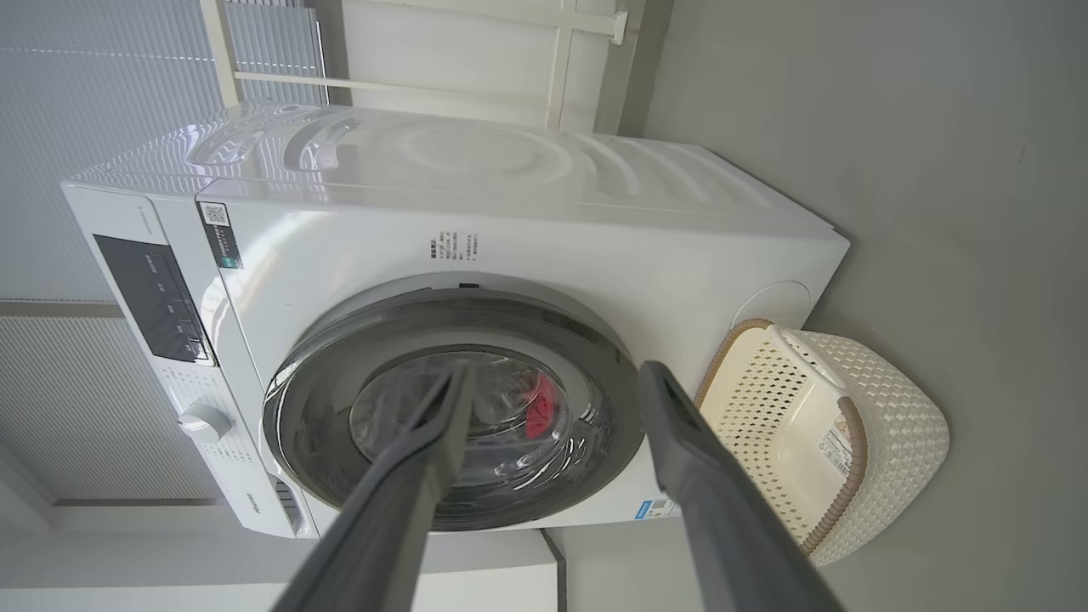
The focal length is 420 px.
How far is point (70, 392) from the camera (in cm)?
176.9
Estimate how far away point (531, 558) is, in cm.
199.6
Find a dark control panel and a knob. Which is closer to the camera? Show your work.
Dark control panel: at (153, 297), depth ≈ 41.9 cm
Knob: at (203, 420), depth ≈ 51.3 cm
Depths: 41.9 < 51.3
Closer to the camera: dark control panel
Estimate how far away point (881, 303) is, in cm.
47.6
